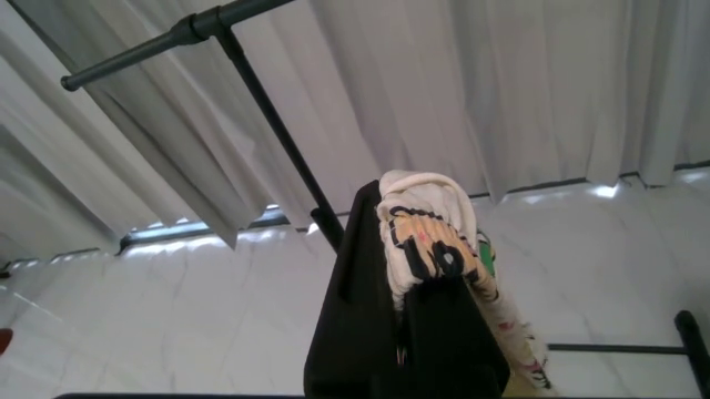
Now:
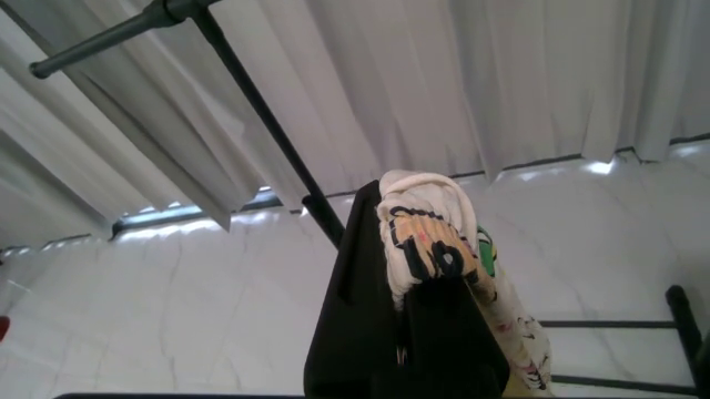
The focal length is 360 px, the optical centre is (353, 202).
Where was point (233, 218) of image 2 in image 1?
[240, 236]
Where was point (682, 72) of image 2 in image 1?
[682, 99]
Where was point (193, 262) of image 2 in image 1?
[198, 278]
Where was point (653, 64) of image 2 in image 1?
[654, 91]
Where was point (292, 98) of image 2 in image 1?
[302, 118]
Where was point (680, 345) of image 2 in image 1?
[691, 371]
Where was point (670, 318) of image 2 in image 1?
[680, 344]
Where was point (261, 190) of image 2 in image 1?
[268, 208]
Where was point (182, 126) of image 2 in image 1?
[194, 144]
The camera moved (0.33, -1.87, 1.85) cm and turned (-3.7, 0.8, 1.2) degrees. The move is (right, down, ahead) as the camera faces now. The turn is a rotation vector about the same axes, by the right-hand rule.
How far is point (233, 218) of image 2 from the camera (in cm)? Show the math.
Same point in image 1: (240, 236)
Lens distortion: small
Without the rotation = (240, 236) rotated by (3.7, -0.8, -1.2) degrees = (235, 215)
Disparity in y = 215 - 218 = -3 px, too small to triangulate
Depth: about 197.9 cm
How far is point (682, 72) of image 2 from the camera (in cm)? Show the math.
Same point in image 1: (682, 99)
Lens distortion: small
Without the rotation = (682, 99) rotated by (3.7, -0.8, -1.2) degrees = (677, 68)
Disparity in x = 677 - 682 = -5 px, too small to triangulate
Depth: about 103.3 cm
